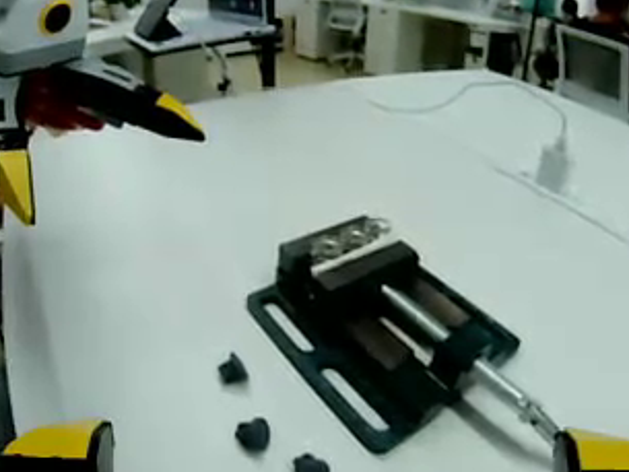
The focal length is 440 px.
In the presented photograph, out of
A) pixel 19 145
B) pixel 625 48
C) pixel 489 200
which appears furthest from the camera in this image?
pixel 625 48

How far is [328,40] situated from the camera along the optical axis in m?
4.223

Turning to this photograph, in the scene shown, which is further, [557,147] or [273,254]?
[557,147]

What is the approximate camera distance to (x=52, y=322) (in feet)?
0.930

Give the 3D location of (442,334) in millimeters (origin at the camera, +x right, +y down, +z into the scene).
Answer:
(75, 58, 244)

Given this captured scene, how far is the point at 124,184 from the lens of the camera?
0.466 meters

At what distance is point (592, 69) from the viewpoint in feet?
5.764

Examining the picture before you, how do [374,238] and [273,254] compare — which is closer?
[374,238]

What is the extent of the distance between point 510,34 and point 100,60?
4.005m

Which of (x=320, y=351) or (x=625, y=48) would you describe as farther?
(x=625, y=48)

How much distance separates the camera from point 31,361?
0.819 feet

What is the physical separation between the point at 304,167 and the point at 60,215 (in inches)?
11.12

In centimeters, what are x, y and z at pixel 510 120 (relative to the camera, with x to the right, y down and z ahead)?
(36.4, -21.3, 73.7)

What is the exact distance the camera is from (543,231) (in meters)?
0.414

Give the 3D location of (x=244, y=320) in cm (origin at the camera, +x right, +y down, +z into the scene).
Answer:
(-4.9, 6.0, 30.2)

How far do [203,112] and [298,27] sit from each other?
4.249 meters

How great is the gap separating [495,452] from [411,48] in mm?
3955

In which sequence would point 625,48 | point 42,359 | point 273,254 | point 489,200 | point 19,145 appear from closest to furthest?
point 19,145 < point 42,359 < point 273,254 < point 489,200 < point 625,48

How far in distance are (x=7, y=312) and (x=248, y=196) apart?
10.40 inches

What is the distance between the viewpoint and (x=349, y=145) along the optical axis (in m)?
0.580

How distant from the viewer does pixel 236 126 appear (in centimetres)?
62.6

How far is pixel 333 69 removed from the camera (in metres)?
4.140

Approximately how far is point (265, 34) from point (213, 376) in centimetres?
75.1
